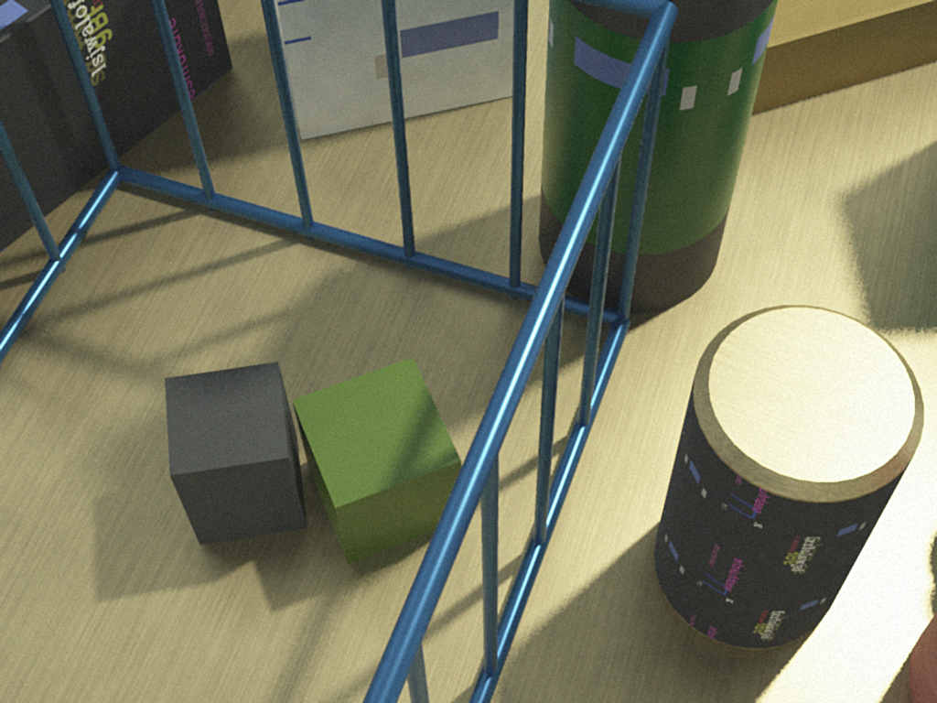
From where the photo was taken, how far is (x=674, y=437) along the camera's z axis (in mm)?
518

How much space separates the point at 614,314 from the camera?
0.540m

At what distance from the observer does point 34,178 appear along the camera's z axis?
562 millimetres

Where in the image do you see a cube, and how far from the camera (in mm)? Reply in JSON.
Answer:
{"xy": [378, 458], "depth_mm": 463}

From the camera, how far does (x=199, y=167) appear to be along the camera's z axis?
558 mm

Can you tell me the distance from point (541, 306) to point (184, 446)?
0.550 feet

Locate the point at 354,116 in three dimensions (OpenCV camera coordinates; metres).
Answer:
(-0.050, -0.104, 0.599)

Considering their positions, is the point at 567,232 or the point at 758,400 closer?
the point at 567,232

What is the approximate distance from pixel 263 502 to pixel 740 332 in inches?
7.16

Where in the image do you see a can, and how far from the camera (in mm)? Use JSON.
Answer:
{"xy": [782, 471], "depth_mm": 372}

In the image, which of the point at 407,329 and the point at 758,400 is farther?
the point at 407,329

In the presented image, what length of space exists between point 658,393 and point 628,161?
0.102m

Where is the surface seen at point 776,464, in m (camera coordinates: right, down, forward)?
(0.085, 0.031, 0.374)

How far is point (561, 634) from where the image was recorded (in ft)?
1.561

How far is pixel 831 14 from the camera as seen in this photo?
0.637m

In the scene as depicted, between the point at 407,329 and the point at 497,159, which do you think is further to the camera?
the point at 497,159

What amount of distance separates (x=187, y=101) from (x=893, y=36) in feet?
1.013

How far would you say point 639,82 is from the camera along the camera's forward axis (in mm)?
384

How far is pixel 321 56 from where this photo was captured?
0.564m
